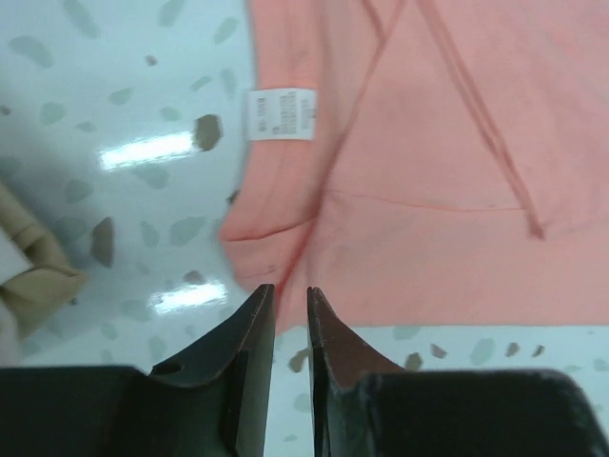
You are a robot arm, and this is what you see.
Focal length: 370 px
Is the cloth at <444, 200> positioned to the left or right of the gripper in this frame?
Right
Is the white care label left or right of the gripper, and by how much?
0.7 centimetres to the left
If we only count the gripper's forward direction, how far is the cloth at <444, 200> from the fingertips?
7.6 centimetres
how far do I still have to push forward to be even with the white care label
9.3 centimetres
